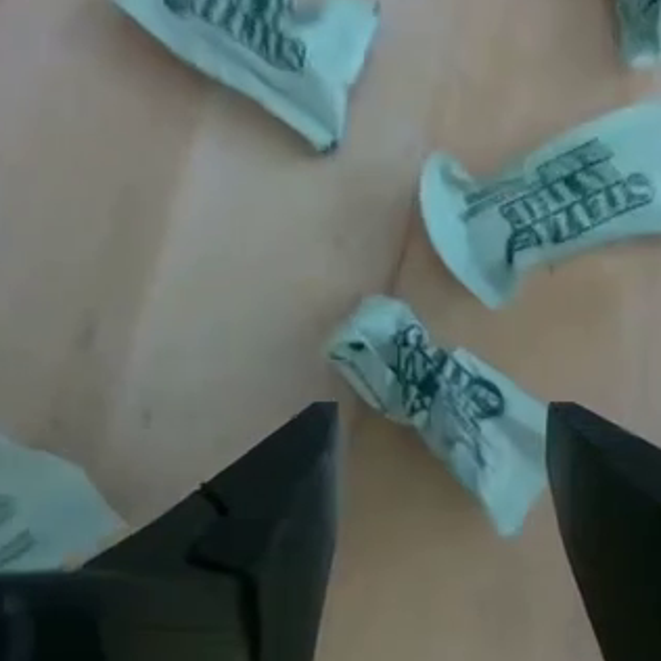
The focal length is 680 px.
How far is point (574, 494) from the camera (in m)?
0.094
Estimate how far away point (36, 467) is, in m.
0.116
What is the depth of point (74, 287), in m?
0.124
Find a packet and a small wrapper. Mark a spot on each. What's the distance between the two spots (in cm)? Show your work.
Packet: pixel (427, 385), depth ~ 12.1 cm
Small wrapper: pixel (603, 189), depth ~ 13.6 cm
Gap in the image plane ~ 5.2 cm
Depth gap = 13.6 - 12.1 = 1.5 cm
Distance = sqrt(gap in the image plane**2 + depth gap**2) = sqrt(5.2**2 + 1.5**2) = 5.4 cm
